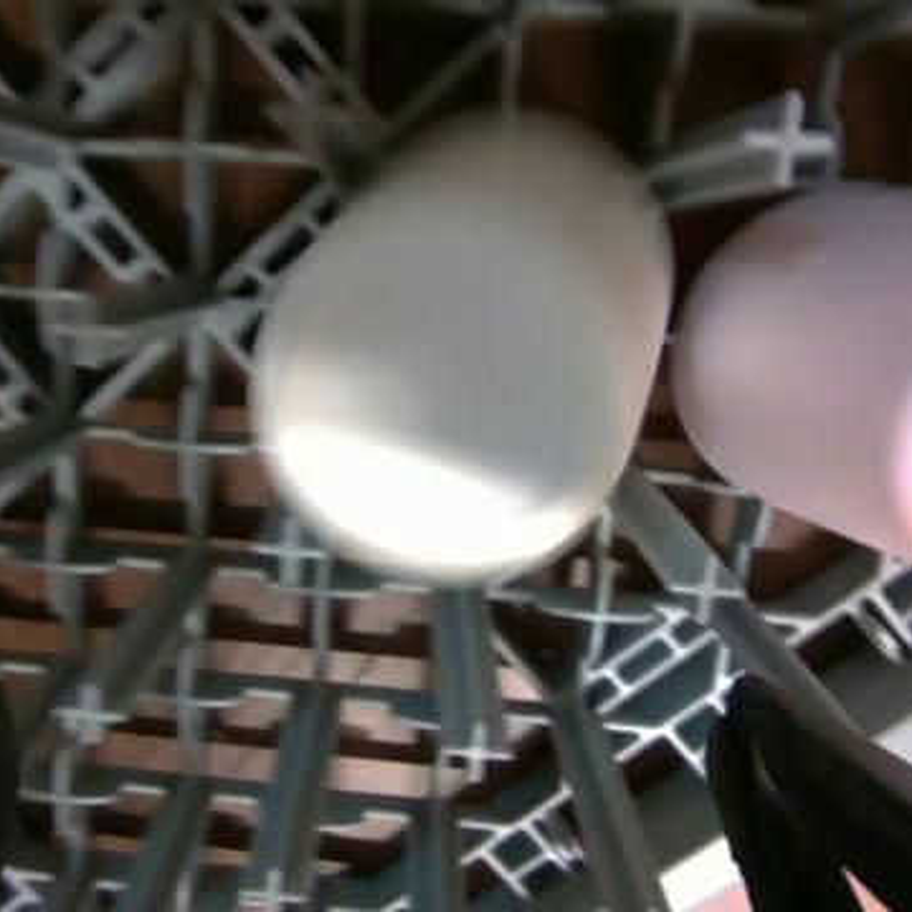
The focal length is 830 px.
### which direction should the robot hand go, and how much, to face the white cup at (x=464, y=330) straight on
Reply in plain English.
1.6 centimeters to the right and 3.9 centimeters up in the gripper frame.

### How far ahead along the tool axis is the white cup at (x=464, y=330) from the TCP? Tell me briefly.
The white cup at (x=464, y=330): 3.9 centimeters.

